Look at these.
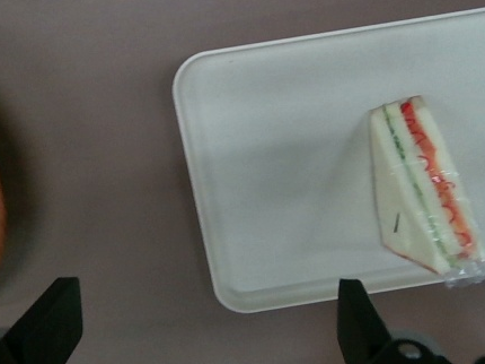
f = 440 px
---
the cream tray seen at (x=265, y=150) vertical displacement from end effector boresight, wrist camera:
Up 0.6 centimetres.
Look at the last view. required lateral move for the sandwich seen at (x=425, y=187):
Right.
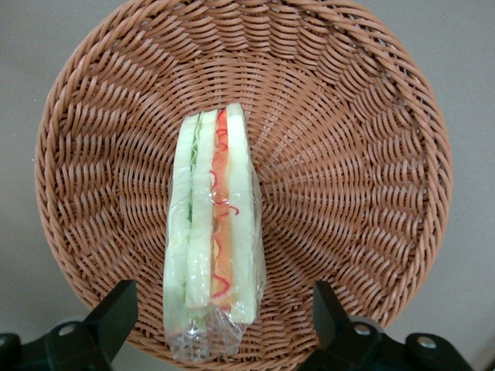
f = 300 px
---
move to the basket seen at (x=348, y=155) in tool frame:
Right 9.2 centimetres / up 6.6 centimetres / forward 8.7 centimetres.
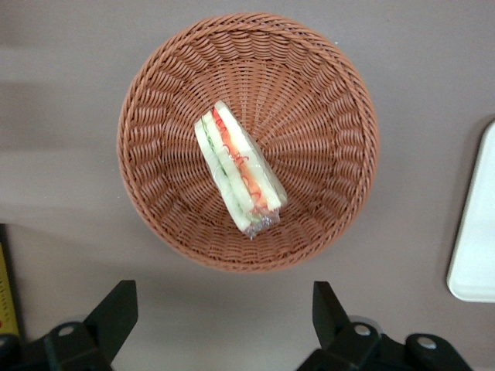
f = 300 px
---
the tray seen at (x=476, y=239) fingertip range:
41.1 centimetres.
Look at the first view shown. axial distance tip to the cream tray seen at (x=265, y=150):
24.2 centimetres.
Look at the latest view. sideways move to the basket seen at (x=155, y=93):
Left 9.3 centimetres.
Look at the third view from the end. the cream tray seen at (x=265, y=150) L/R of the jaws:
Right.
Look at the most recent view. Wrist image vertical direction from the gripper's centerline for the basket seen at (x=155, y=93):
Up.
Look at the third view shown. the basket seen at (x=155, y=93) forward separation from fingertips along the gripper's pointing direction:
19.8 centimetres.
